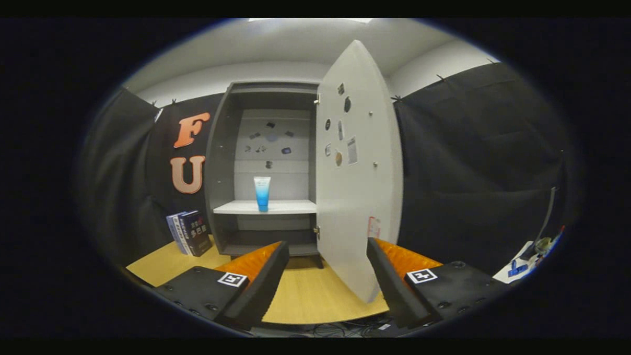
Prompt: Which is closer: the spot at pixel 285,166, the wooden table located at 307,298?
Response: Going with the wooden table located at 307,298.

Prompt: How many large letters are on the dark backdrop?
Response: Two letters

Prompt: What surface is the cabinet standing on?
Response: It stands on a light yellow wooden surface.

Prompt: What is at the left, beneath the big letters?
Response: A few upright books

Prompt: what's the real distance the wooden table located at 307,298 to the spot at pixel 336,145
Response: approx 53.4 cm

